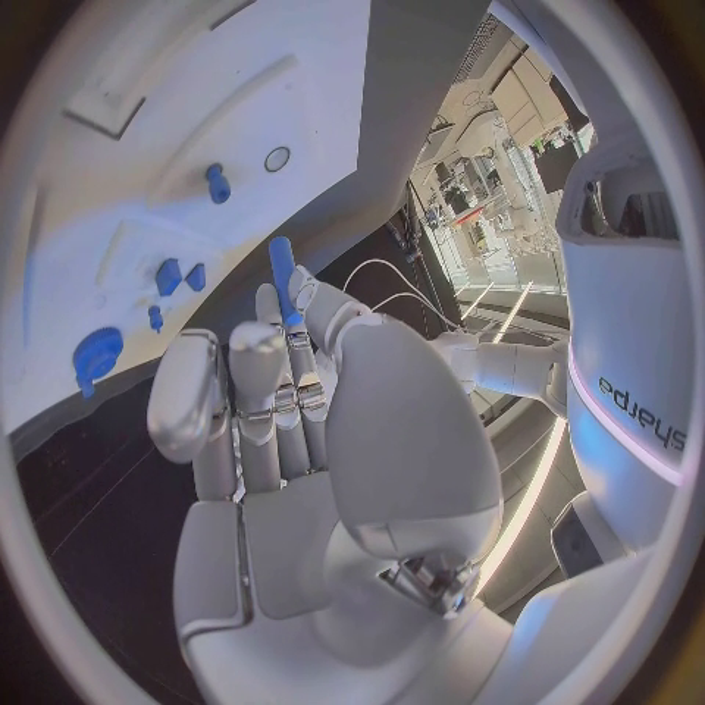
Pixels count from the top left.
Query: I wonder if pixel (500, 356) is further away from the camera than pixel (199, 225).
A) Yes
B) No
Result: A
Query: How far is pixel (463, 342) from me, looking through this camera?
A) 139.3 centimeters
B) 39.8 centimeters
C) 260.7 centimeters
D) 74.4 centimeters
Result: B
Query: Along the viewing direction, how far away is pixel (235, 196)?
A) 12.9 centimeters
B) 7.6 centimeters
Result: A
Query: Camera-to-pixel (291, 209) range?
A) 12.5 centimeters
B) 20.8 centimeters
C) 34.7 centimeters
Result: B
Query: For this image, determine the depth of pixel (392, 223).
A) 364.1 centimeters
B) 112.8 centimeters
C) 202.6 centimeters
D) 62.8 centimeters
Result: D
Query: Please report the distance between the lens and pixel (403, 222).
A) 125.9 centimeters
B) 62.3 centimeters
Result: B
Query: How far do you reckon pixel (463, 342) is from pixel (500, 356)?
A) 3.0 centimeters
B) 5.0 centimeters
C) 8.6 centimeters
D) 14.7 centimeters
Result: C
